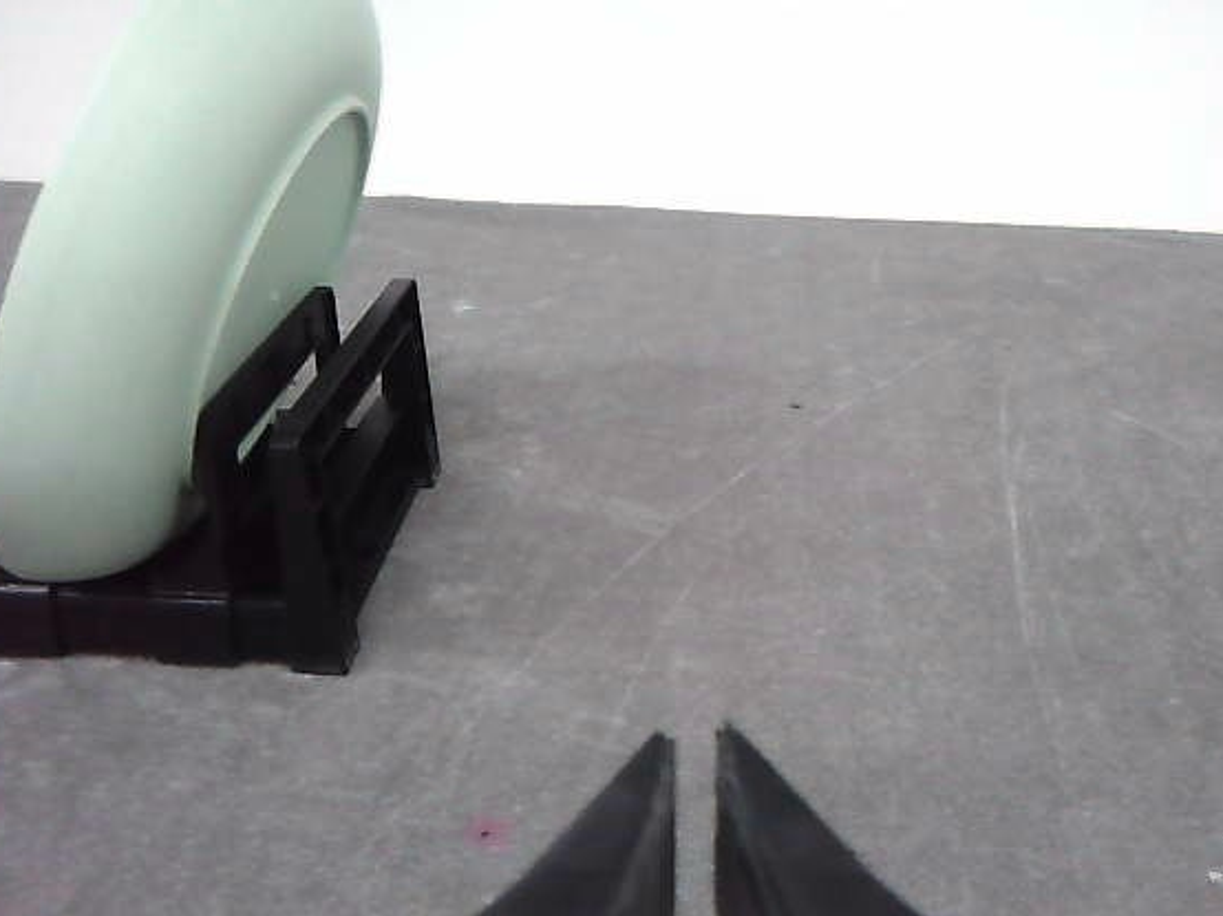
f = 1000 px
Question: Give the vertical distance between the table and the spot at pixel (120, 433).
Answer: Relative to the table, the height of the spot at pixel (120, 433) is 9.1 cm.

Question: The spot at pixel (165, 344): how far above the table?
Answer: Measured up from the table, the spot at pixel (165, 344) is at 10.9 cm.

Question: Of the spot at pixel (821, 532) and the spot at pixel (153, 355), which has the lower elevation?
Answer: The one that's lower is the spot at pixel (821, 532).

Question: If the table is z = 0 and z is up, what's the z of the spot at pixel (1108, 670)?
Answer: Measured up from the table, the spot at pixel (1108, 670) is at 0.0 cm.

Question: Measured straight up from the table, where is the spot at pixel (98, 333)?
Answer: Relative to the table, the height of the spot at pixel (98, 333) is 11.6 cm.

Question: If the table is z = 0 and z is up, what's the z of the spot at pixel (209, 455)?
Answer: The spot at pixel (209, 455) is 7.0 cm above the table.

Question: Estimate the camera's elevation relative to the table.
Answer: The camera is 20.6 cm above the table.

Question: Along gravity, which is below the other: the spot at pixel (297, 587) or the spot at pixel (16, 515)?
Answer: The one that's lower is the spot at pixel (297, 587).

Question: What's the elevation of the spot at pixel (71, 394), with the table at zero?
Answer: Measured up from the table, the spot at pixel (71, 394) is at 10.4 cm.

